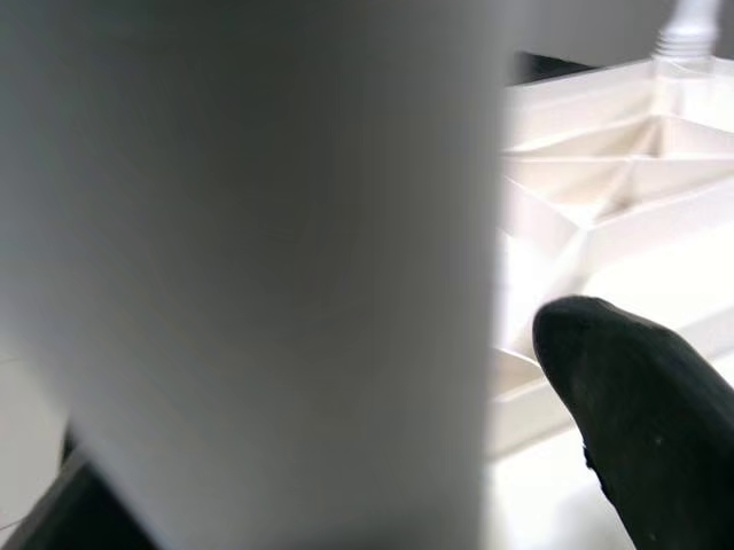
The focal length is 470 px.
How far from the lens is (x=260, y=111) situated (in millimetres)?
79

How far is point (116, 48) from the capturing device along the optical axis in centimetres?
6.7

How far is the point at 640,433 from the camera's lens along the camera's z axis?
6.6cm

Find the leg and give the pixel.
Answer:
(251, 252)

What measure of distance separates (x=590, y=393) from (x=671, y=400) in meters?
0.016

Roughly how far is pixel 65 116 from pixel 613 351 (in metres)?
0.100

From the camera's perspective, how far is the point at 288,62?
0.073 meters

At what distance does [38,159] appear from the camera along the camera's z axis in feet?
0.291

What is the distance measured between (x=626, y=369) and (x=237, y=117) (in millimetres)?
81

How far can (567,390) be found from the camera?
8.6cm

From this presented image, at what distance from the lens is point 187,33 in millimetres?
68

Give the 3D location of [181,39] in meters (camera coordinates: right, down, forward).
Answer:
(-0.027, -0.034, 0.068)

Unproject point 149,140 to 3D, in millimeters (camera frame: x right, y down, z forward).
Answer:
(-35, -21, 74)

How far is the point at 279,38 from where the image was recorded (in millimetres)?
73
